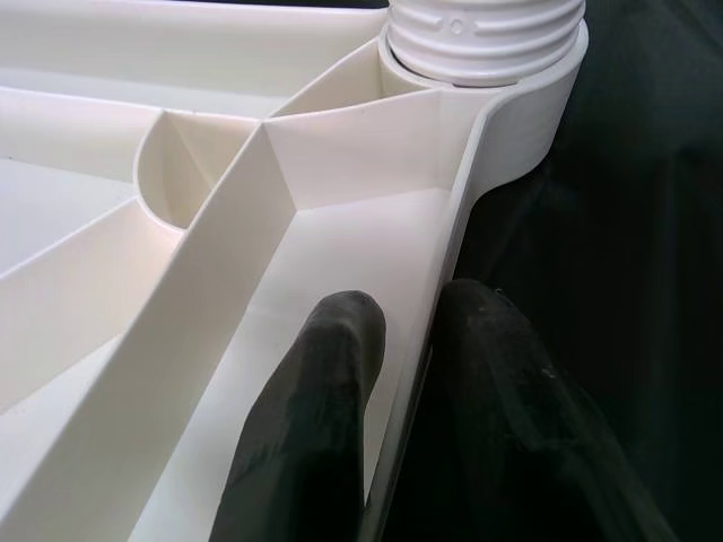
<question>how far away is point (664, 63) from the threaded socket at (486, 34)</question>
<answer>about 99 mm</answer>
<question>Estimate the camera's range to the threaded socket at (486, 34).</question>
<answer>about 107 mm</answer>
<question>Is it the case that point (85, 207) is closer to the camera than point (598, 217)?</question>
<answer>no</answer>
